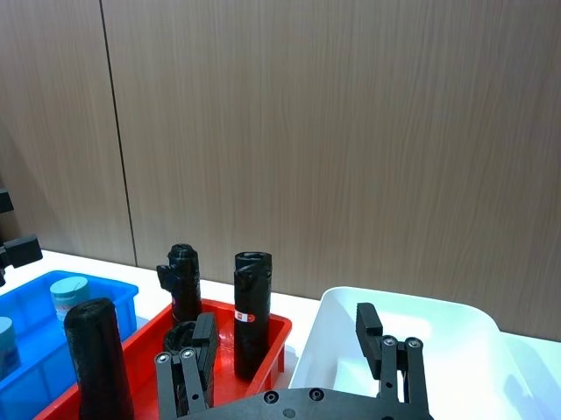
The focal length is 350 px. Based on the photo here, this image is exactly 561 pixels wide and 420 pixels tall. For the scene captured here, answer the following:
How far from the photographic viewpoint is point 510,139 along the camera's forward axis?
0.464m

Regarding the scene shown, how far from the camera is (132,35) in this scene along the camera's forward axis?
0.593m

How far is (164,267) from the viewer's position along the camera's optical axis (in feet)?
1.458

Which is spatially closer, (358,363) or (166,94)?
(358,363)

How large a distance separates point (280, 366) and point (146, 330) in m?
0.179

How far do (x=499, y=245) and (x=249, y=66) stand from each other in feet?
1.541

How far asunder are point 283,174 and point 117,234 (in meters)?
0.401

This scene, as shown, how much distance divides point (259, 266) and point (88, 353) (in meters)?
0.191

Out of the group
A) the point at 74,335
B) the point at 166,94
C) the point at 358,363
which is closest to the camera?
the point at 74,335

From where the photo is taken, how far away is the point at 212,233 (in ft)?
2.175

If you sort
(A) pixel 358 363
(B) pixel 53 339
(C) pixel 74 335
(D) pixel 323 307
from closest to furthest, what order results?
(C) pixel 74 335 < (D) pixel 323 307 < (A) pixel 358 363 < (B) pixel 53 339

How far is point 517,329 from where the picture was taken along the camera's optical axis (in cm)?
53.7

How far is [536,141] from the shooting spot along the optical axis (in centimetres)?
45.5

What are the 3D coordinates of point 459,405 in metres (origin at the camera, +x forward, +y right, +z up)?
(0.403, 0.213, -0.230)

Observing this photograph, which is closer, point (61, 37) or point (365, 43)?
point (365, 43)

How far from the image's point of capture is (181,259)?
0.441 m

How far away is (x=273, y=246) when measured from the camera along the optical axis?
0.631 m

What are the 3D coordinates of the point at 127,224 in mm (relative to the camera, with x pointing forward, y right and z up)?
(720, -317, -29)

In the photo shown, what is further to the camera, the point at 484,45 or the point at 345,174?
the point at 345,174

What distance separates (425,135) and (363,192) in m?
0.123

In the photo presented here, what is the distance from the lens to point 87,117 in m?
0.671

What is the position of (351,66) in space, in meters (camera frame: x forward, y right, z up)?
(0.501, 0.105, 0.211)

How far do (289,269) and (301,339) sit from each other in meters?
0.137
